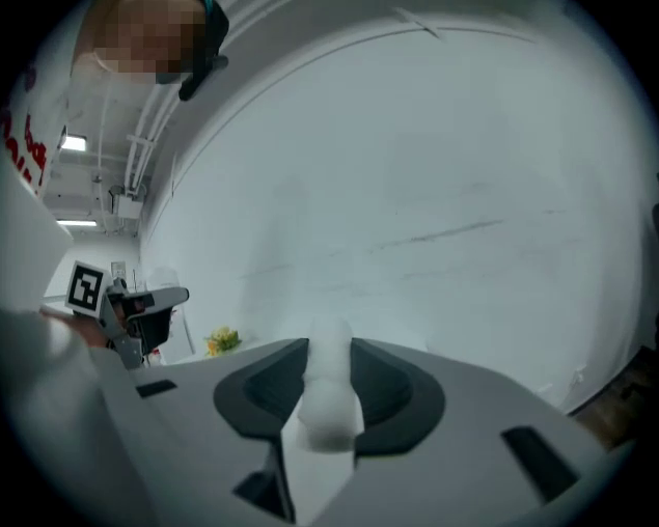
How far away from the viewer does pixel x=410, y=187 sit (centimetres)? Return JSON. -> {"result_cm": 38.3}
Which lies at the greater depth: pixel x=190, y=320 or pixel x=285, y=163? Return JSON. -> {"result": "pixel x=190, y=320"}
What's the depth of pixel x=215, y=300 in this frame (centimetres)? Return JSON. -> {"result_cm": 78.4}
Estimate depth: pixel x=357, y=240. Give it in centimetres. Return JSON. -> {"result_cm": 45.6}
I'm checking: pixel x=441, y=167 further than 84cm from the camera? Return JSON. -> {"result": false}
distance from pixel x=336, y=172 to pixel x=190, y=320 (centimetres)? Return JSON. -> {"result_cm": 147.3}
